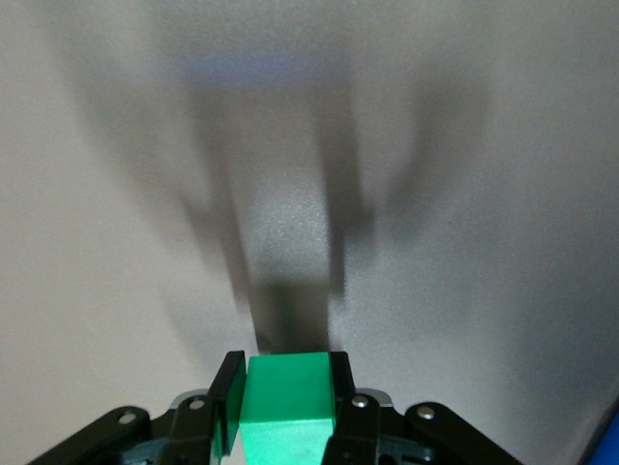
* **nearer the camera, the surface at (354, 104) or the surface at (343, 267):** the surface at (354, 104)
* **the surface at (502, 392) vs the surface at (285, 209) farther:** the surface at (502, 392)
* **depth at the surface at (109, 126):** 13.4 centimeters
* **the surface at (108, 177) distance to camera:** 14.4 centimeters
* **the surface at (217, 124) camera depth:** 13.4 centimeters
* **the surface at (354, 104)–the surface at (108, 177) distance:** 9.7 centimeters
* **direct distance the surface at (502, 392)–the surface at (217, 124):** 21.0 centimeters
* **distance the surface at (343, 267) to the surface at (109, 126):** 10.8 centimeters
